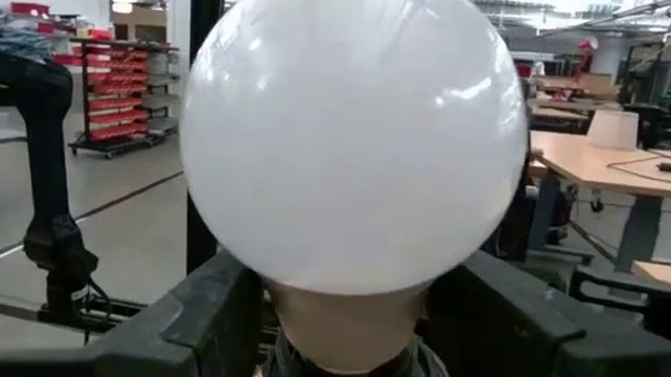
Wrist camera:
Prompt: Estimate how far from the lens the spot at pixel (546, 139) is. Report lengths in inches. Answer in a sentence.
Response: It's 97.7 inches away.

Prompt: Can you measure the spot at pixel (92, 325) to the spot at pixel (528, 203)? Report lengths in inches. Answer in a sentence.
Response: That's roughly 86.9 inches.

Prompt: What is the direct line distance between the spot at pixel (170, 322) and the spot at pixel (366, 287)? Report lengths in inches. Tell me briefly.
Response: Around 1.3 inches, point to point.

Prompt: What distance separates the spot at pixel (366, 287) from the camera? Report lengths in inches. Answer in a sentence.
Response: It's roughly 3.1 inches from the lens.

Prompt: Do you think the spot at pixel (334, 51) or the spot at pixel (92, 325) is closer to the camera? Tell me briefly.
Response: The spot at pixel (334, 51), I think.

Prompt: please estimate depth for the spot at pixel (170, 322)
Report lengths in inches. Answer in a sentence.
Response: The spot at pixel (170, 322) sits about 2.5 inches away.

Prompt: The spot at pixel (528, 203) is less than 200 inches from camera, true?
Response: Yep.

